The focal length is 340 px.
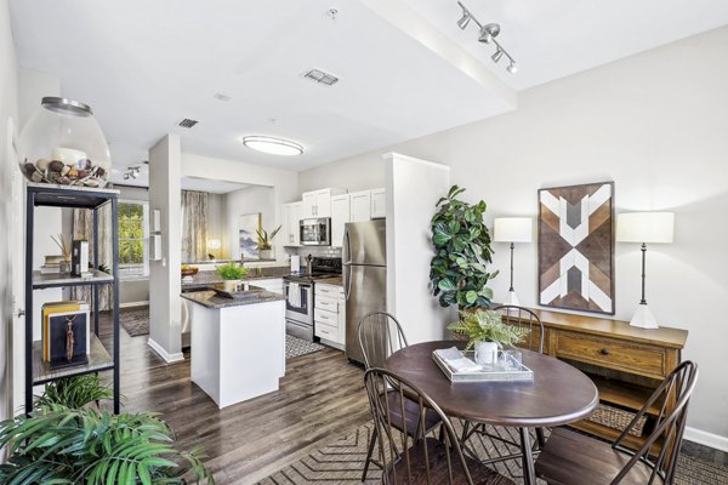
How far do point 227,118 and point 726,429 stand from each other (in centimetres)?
484

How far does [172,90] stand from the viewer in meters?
2.93

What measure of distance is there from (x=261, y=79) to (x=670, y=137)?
3145mm

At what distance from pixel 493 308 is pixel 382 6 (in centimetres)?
241

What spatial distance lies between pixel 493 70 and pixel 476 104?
13.0 inches

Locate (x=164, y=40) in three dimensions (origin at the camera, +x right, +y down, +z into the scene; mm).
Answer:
(-1283, -1299, 2207)

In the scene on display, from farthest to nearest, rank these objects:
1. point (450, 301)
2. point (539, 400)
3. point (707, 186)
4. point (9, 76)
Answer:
point (450, 301), point (707, 186), point (9, 76), point (539, 400)

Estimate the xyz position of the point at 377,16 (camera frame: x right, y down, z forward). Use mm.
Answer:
(79, -1281, 1943)

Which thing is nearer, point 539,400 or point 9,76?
point 539,400

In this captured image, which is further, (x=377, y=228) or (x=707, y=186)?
(x=377, y=228)

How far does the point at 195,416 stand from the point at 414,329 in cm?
208

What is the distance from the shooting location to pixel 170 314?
161 inches

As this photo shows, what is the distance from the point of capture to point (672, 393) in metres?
2.20

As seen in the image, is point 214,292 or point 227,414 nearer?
point 227,414

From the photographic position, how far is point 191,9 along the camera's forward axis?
191 cm

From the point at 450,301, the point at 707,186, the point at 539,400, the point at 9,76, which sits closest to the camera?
the point at 539,400

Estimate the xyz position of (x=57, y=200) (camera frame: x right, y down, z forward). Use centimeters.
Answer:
(-173, -24, 194)

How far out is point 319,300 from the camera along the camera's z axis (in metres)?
4.74

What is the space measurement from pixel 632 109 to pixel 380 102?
2.05 meters

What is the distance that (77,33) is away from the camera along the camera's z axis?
215cm

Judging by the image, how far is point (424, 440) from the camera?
4.36ft

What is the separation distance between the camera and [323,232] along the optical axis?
5176mm

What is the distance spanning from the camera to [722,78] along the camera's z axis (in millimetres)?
2373
